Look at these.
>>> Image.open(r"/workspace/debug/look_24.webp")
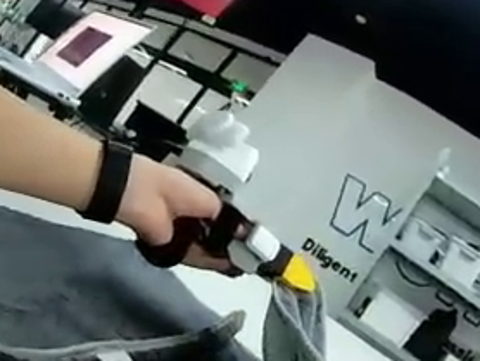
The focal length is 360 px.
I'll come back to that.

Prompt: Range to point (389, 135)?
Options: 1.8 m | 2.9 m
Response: 2.9 m

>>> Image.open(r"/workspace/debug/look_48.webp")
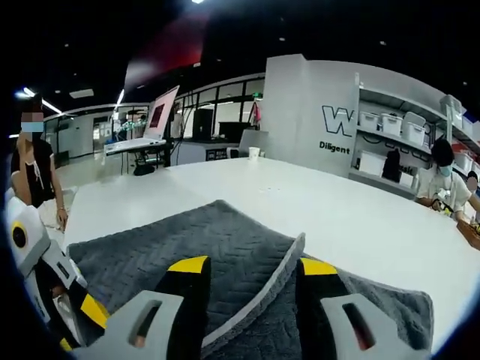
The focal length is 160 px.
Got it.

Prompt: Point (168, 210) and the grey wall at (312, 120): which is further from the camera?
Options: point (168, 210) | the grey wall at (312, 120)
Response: the grey wall at (312, 120)

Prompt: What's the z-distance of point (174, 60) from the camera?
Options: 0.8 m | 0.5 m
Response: 0.5 m

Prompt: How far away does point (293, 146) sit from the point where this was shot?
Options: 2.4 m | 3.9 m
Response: 2.4 m

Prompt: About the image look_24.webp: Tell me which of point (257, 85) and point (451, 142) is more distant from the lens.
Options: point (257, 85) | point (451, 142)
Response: point (257, 85)

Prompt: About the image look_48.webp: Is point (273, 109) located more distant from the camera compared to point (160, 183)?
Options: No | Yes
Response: Yes

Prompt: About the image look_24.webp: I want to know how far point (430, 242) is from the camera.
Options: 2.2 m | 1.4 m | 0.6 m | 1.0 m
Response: 2.2 m

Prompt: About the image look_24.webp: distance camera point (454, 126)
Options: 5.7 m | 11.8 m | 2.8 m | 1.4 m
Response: 2.8 m

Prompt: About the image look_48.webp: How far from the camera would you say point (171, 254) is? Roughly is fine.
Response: 0.2 m

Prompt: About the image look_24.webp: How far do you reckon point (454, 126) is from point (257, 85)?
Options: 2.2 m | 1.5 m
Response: 2.2 m

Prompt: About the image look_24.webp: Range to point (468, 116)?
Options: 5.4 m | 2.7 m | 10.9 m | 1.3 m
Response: 2.7 m

